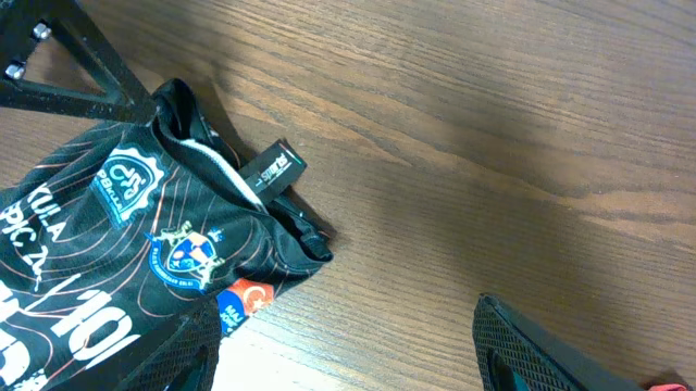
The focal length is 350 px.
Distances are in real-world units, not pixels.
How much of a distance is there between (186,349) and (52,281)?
19.5cm

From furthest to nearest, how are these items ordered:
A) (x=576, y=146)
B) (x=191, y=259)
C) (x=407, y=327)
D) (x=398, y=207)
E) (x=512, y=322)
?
(x=576, y=146) > (x=398, y=207) > (x=407, y=327) > (x=191, y=259) > (x=512, y=322)

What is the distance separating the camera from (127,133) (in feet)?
0.775

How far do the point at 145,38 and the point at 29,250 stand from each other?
18.3cm

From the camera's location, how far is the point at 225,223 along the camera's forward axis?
230 mm

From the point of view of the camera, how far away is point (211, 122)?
275 mm

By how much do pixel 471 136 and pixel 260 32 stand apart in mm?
196

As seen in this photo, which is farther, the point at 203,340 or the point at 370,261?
the point at 370,261

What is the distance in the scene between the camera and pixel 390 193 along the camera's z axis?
10.63 inches

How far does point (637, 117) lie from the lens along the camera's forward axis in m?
0.299

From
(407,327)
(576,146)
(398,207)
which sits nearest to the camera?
(407,327)

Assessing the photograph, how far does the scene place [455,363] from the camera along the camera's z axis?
242 millimetres

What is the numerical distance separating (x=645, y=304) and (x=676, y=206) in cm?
8.7

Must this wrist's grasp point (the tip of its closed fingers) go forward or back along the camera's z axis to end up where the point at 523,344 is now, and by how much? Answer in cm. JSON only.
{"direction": "back", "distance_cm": 2.5}

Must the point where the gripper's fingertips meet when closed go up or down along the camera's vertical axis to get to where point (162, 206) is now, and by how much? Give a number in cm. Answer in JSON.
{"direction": "up", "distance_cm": 2.7}

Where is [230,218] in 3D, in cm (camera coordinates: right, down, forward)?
(-7.5, 1.6, 23.1)

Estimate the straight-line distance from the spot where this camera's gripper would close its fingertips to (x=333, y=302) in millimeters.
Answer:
159

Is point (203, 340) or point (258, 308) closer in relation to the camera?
point (203, 340)

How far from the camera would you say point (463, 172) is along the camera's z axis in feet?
0.912

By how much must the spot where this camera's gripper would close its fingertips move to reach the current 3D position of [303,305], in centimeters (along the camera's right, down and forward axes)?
(-2.8, 4.3, 15.1)

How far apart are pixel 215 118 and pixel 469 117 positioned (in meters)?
0.204

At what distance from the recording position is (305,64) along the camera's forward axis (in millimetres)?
292

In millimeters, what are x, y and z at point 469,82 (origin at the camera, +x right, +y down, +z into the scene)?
(105, -95, 298)

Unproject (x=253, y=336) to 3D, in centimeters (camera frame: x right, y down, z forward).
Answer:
(-6.2, 9.7, 23.9)

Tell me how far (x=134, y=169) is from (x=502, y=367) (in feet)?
0.761

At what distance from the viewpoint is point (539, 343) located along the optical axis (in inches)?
2.76

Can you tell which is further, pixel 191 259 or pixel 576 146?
pixel 576 146
